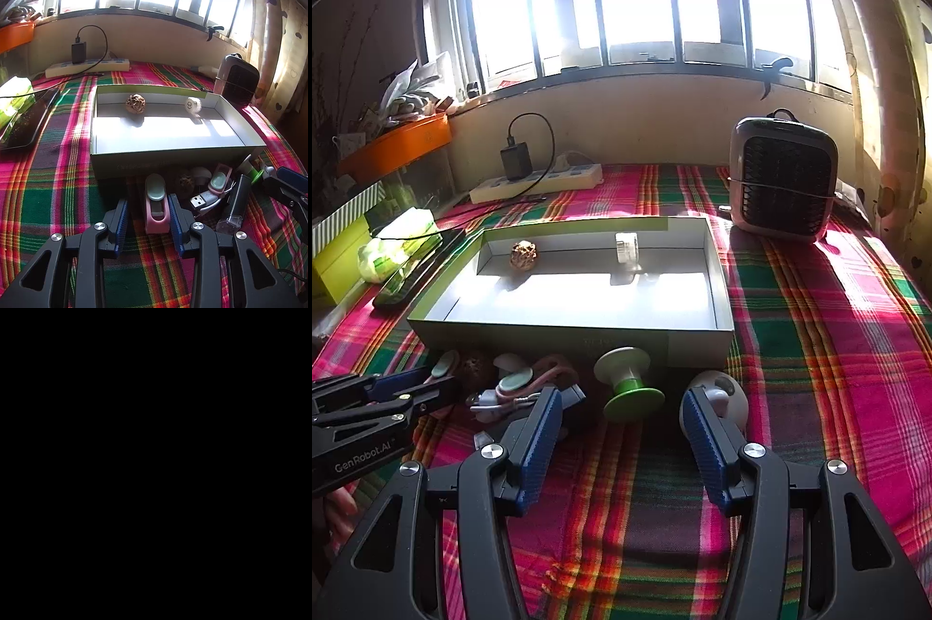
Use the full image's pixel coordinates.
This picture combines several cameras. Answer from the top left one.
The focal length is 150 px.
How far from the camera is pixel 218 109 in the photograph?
28.0 cm

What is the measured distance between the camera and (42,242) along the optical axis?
0.079m

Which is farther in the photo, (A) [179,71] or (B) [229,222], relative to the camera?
(A) [179,71]

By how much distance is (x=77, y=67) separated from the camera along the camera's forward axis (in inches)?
12.39

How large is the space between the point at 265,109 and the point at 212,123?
412mm

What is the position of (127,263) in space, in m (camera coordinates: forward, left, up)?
(0.089, 0.019, -0.085)

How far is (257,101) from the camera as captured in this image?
1.433 feet

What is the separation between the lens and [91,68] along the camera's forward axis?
331 millimetres

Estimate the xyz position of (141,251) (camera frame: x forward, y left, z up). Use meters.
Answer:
(0.098, 0.009, -0.078)

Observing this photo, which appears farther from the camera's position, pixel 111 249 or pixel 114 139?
pixel 114 139

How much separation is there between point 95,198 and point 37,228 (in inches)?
2.59

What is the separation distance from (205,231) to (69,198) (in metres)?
0.116

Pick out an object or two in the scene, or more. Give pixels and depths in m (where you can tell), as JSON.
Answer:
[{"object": "wrinkled brown walnut", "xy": [135, 104], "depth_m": 0.198}, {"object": "black rectangular lighter-like stick", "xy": [235, 203], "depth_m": 0.115}, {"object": "green tissue pack", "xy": [3, 104]}, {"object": "small white round cap", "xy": [192, 104], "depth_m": 0.234}, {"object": "white USB plug", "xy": [202, 201], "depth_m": 0.121}, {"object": "black phone", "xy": [27, 122], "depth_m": 0.152}]

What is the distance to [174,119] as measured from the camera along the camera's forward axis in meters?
0.224

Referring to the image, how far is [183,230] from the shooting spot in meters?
0.072

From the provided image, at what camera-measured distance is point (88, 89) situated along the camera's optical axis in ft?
0.838

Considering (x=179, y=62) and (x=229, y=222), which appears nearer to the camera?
(x=229, y=222)
